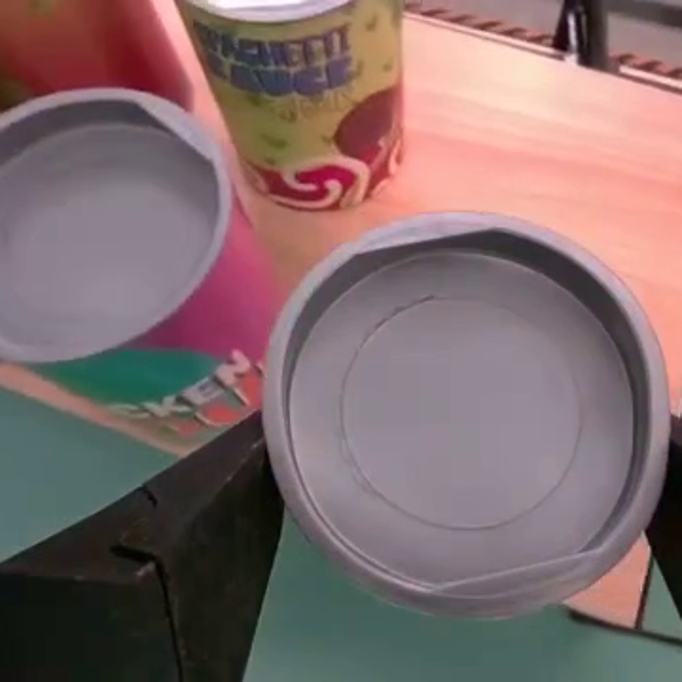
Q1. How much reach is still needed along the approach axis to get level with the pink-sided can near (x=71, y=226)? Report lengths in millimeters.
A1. Estimated 35 mm.

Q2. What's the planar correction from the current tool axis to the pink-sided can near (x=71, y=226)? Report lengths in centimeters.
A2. You'd move 8.4 cm left and 3.2 cm up.

